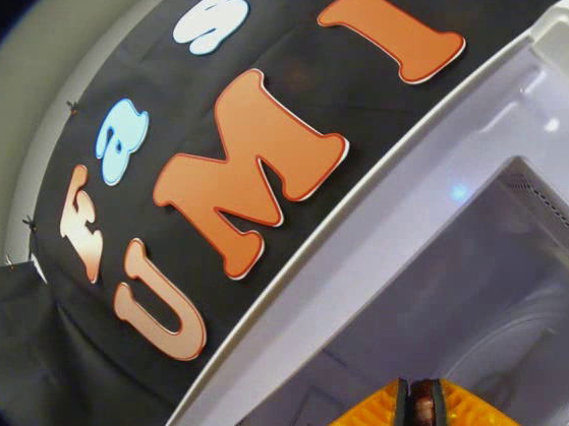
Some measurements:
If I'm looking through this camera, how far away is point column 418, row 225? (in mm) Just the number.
97
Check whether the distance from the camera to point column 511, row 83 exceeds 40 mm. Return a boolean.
True
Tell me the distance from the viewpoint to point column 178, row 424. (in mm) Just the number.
169
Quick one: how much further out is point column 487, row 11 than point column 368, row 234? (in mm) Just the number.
345
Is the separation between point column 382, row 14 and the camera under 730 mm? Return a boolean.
True
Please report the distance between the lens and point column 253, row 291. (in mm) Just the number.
653
